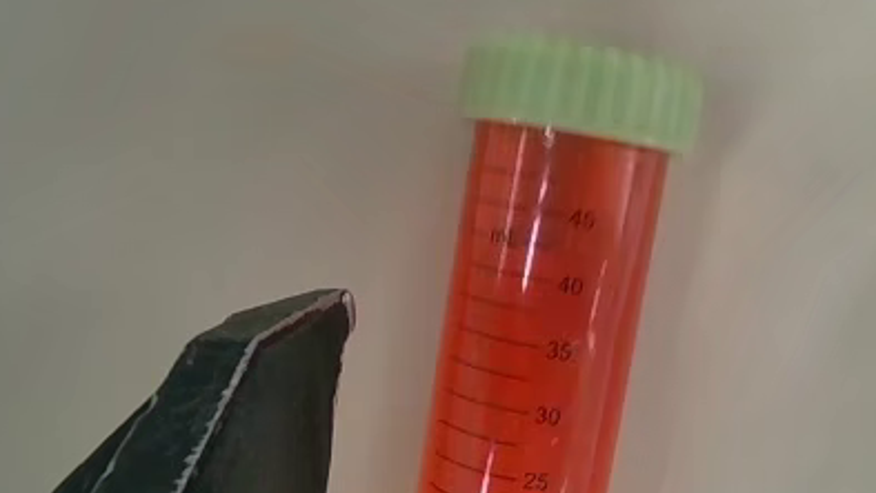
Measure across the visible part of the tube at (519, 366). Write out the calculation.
Physical size ≈ 2.9 cm
Endpoints: (438, 356), (627, 380)
Size in pixels = √((627 - 438)² + (380 - 356)²) = 191 px
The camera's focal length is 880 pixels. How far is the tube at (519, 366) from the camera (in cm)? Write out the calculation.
Distance = focal length × physical size / size in pixels = 880 × 2.9 / 191 = 13.4 cm
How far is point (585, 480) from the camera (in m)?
0.135
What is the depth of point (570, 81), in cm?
12.5
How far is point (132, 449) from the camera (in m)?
0.063
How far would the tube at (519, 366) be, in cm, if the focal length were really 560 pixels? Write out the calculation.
Distance = focal length × physical size / size in pixels = 560 × 2.9 / 191 = 8.5 cm
